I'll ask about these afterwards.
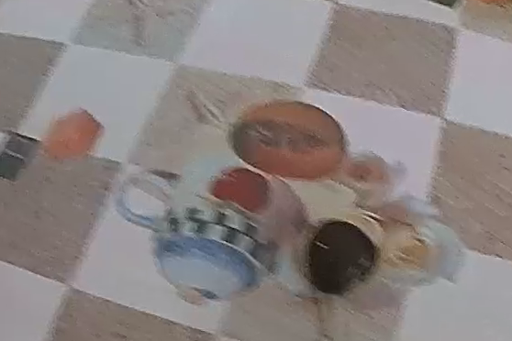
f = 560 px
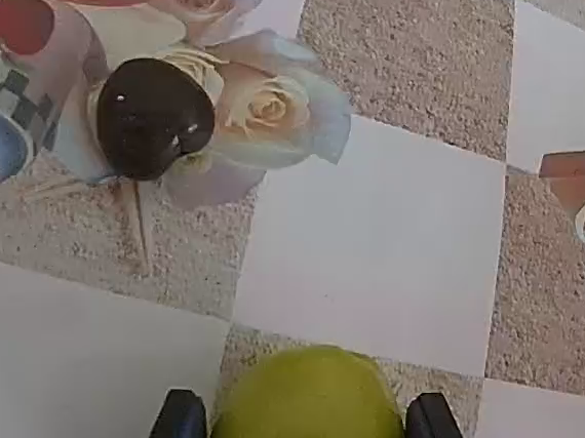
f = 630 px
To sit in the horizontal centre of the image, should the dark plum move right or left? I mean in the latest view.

right

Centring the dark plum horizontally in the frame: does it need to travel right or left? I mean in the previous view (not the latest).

left

